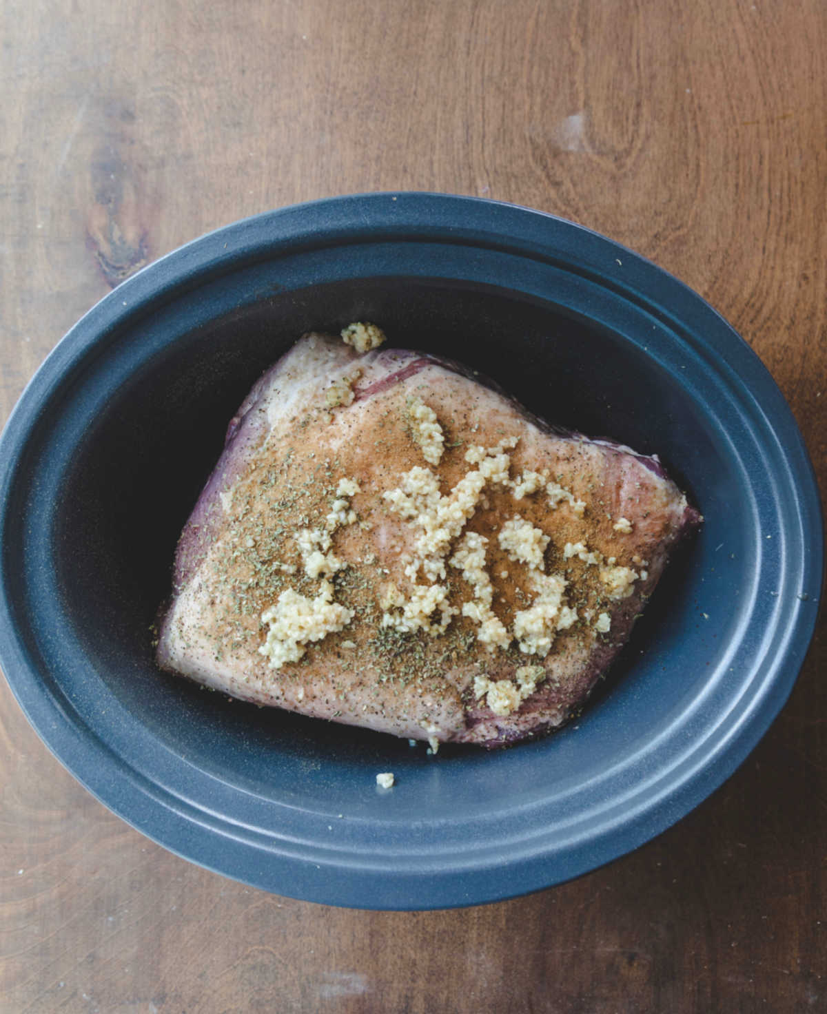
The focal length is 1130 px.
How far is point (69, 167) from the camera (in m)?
0.484
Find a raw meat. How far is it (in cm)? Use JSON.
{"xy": [413, 554], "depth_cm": 42.2}
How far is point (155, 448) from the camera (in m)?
0.453
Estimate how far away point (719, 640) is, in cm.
41.0
